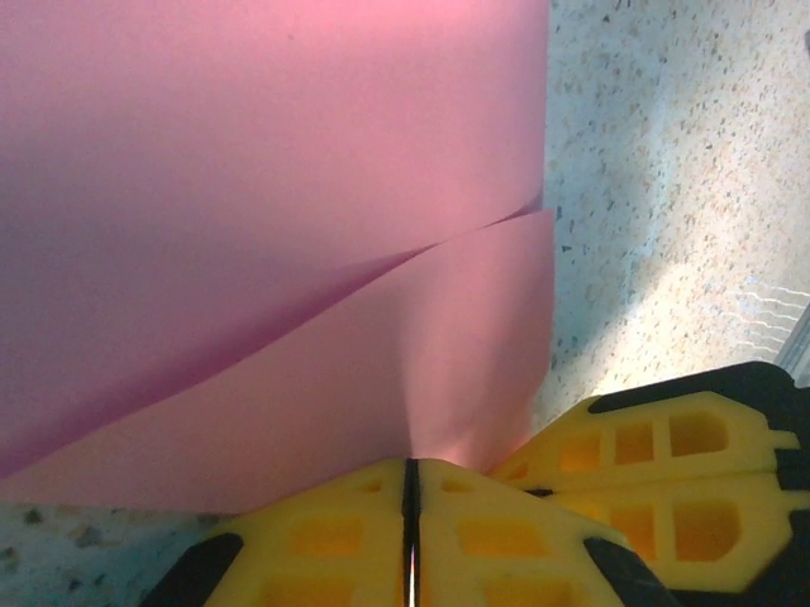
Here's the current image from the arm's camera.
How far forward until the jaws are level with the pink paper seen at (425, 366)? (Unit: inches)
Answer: 0.3 inches
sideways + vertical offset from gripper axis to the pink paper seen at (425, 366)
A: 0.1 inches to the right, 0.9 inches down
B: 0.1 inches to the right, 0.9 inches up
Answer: B: 0.1 inches to the right, 0.9 inches up
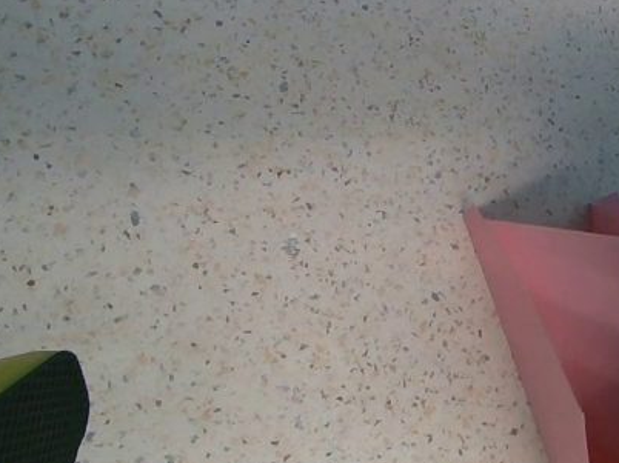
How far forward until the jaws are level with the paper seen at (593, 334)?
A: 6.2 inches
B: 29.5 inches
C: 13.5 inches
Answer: A: 6.2 inches
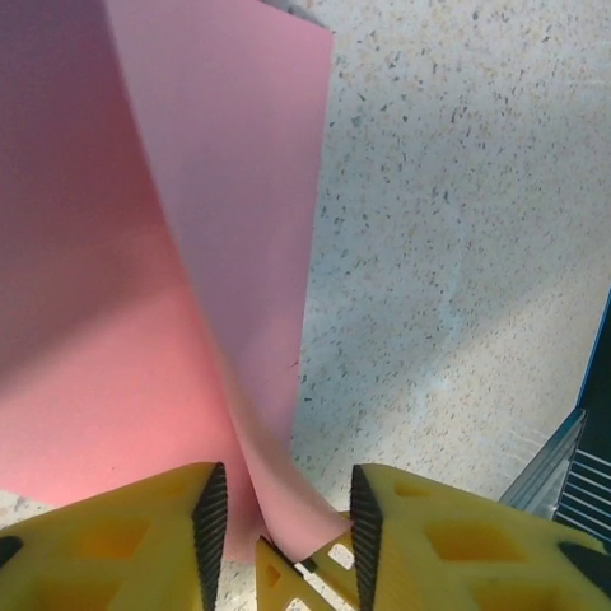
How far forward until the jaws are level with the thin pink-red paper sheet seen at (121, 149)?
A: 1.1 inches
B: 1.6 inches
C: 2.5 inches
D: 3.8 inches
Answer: B: 1.6 inches
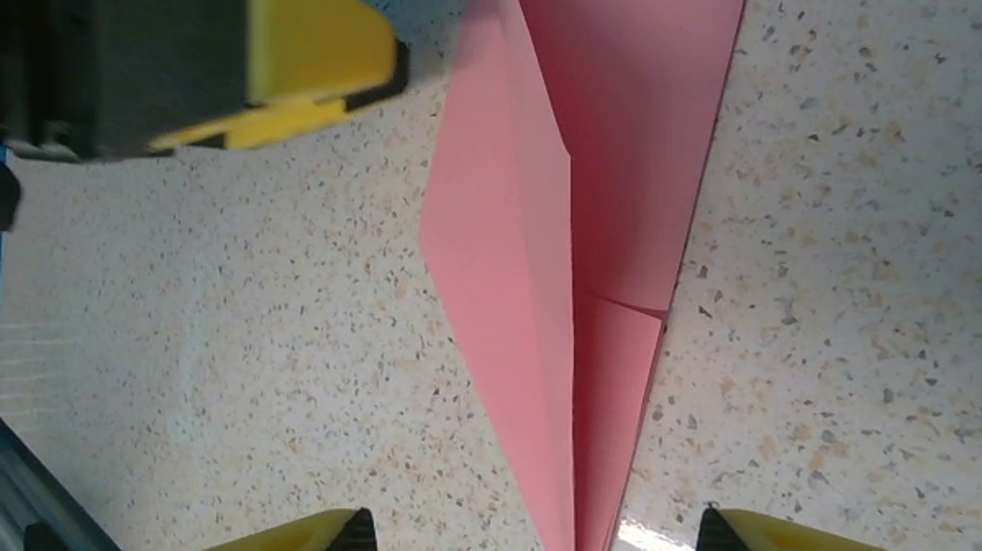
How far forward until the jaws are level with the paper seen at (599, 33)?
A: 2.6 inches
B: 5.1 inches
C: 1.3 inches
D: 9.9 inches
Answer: B: 5.1 inches
